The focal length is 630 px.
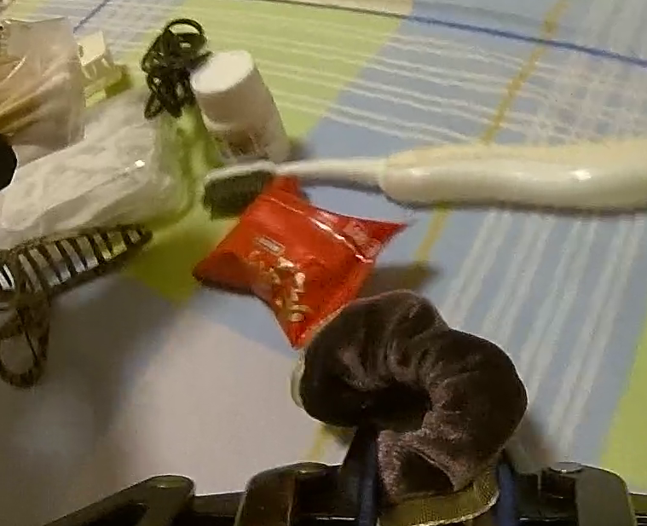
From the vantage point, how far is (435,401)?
0.411 ft

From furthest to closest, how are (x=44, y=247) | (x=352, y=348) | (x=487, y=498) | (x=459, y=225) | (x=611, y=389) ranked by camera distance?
(x=44, y=247) → (x=459, y=225) → (x=611, y=389) → (x=352, y=348) → (x=487, y=498)

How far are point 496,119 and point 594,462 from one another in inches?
5.44

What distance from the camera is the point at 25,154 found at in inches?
6.65

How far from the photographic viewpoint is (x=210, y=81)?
0.22 metres

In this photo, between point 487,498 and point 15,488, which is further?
point 15,488

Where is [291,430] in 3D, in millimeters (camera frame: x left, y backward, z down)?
(10, -187, 50)

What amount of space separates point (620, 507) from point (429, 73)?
0.718 feet

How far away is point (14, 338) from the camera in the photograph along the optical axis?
23.3cm

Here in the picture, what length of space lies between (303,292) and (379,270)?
1.43 inches

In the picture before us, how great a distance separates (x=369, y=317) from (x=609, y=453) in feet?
0.26

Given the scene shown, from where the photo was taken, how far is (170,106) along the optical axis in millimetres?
239

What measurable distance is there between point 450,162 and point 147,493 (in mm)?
157

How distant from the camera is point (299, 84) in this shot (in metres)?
0.28

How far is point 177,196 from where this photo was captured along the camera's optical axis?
9.75 inches

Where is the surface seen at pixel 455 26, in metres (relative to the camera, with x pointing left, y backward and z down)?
(-0.058, -0.279, -0.111)

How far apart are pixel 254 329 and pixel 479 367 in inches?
4.00

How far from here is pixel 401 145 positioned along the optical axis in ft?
0.80

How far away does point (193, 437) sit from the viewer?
19.4 cm

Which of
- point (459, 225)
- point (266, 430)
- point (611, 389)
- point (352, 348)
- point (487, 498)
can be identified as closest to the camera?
point (487, 498)

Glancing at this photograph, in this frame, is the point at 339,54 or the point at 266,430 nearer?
the point at 266,430

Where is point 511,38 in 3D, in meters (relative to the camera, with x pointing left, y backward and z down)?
(-0.081, -0.265, -0.101)

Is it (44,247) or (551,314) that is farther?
(44,247)
